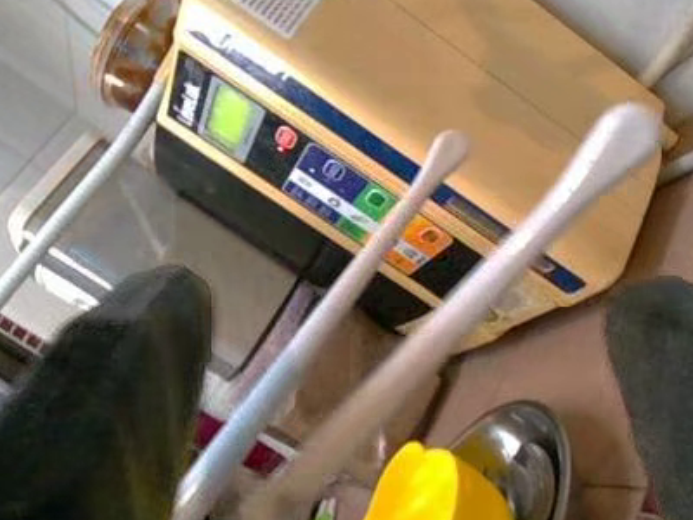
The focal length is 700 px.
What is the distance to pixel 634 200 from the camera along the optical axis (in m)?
0.372

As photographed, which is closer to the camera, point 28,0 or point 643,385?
point 643,385

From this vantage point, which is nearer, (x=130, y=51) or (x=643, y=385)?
(x=643, y=385)

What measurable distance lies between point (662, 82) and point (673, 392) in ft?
1.323

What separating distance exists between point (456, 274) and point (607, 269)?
93 millimetres

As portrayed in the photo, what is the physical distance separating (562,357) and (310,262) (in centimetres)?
20.5

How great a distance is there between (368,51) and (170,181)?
24.3 cm

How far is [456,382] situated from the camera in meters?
0.539

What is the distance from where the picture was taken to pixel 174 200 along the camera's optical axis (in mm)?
558

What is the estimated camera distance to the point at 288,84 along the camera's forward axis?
0.356 meters

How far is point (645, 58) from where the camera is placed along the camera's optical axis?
0.423m

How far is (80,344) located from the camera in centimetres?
7.3

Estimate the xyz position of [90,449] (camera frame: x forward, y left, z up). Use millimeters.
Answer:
(64, 24, -18)

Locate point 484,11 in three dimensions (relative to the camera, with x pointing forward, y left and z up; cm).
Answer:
(38.7, -7.8, 14.0)

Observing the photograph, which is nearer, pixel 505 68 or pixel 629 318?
pixel 629 318

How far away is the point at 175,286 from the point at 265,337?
46.1 centimetres

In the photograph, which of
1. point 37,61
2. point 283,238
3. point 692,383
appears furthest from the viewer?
point 37,61

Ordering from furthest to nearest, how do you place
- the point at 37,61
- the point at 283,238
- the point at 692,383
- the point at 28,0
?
1. the point at 37,61
2. the point at 28,0
3. the point at 283,238
4. the point at 692,383

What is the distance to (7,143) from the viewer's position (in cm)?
93.0

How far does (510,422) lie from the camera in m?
0.356

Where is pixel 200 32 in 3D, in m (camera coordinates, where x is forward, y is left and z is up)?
(0.359, 0.075, 0.117)

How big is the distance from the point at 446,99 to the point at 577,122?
0.265ft

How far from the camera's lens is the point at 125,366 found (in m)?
0.073
